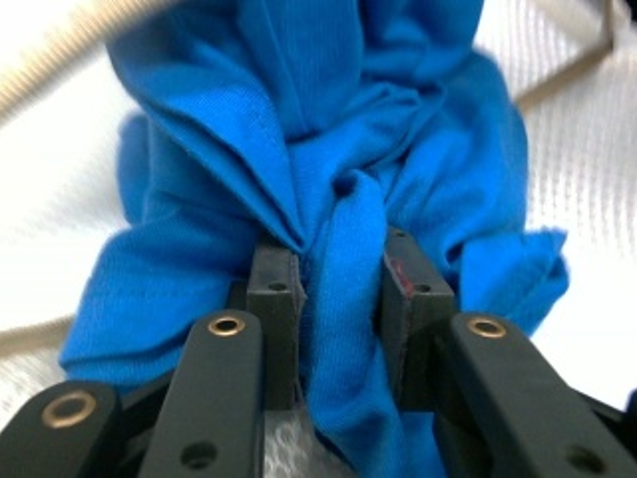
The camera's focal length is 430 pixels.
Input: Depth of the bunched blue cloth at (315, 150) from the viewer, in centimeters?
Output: 9.6 centimeters.
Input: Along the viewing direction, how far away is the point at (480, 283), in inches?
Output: 3.9 inches.
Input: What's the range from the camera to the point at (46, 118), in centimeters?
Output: 14.8 centimeters.
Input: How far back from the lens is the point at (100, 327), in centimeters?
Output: 8.1 centimeters.
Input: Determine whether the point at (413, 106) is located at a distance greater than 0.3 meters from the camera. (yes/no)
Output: No.
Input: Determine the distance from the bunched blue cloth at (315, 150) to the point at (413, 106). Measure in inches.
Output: 1.4 inches.
